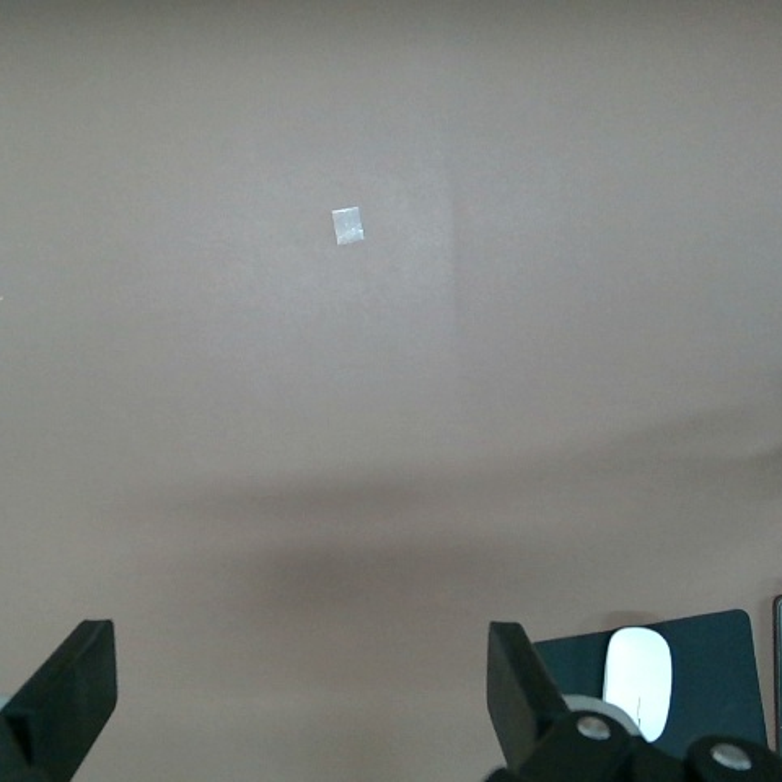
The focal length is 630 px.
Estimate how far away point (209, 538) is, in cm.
59.2
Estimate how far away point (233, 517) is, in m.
0.588
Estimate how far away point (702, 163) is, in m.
0.530
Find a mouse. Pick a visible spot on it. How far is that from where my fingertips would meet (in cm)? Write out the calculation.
Where the fingertips would meet: at (302, 636), depth ≈ 16.4 cm
Mouse: at (639, 667), depth ≈ 55.9 cm
Forward = object depth − fingertip depth = 55.9 − 16.4 = 39.5 cm
Right of the fingertips ≈ 27.5 cm
Down from the fingertips ≈ 17.8 cm
Straight-line distance = √(forward² + right² + down²) = √(39.5² + 27.5² + 17.8²) = 51.3 cm
